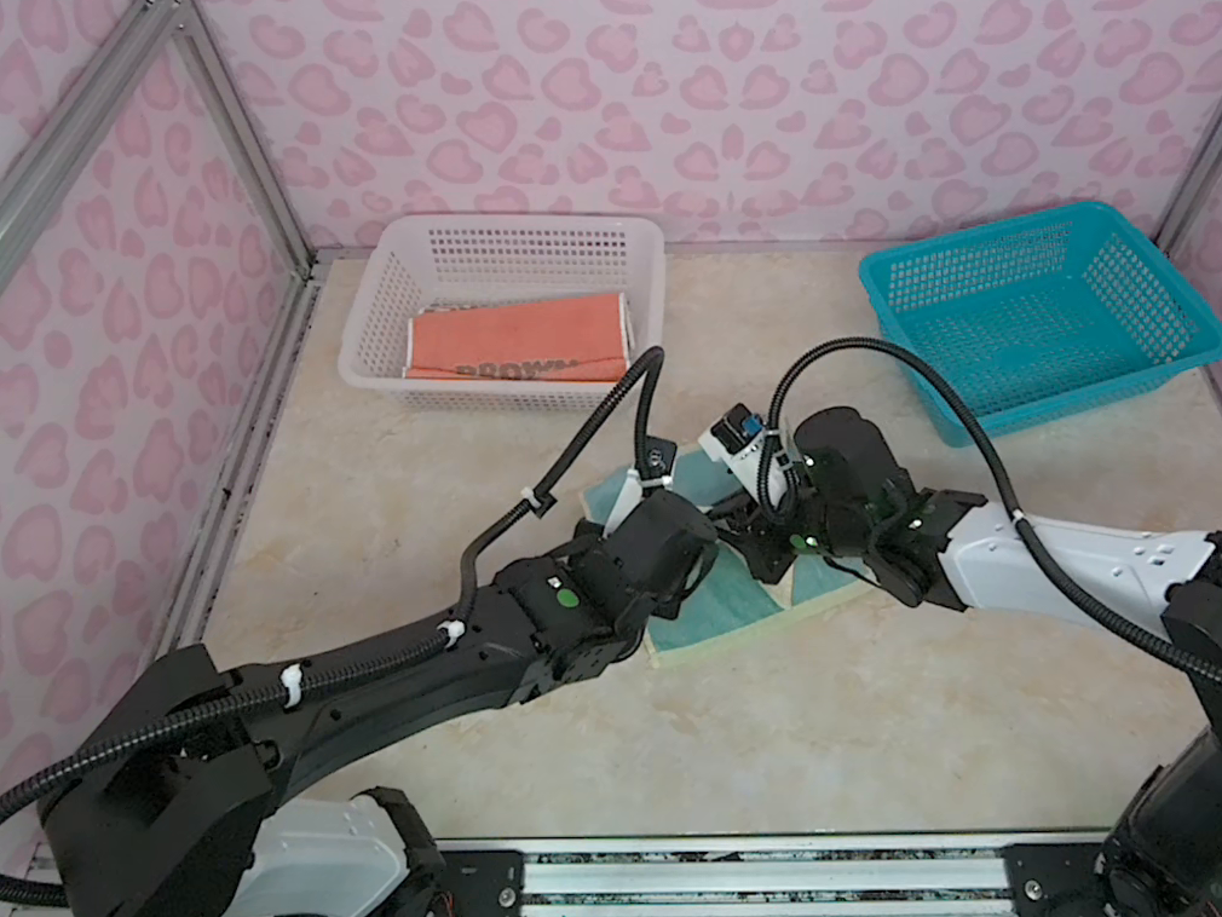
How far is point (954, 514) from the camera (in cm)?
66.7
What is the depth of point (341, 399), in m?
1.087
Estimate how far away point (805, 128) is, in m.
1.128
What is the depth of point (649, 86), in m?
1.078
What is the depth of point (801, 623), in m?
0.904
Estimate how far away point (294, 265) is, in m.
1.254
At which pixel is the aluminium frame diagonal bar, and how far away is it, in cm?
(150, 11), 90.8 cm
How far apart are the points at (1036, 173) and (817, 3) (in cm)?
39.0
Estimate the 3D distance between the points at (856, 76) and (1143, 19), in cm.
32.1
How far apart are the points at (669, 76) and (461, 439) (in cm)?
48.7
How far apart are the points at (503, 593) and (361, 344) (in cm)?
52.4
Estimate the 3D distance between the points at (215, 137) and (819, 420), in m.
0.806
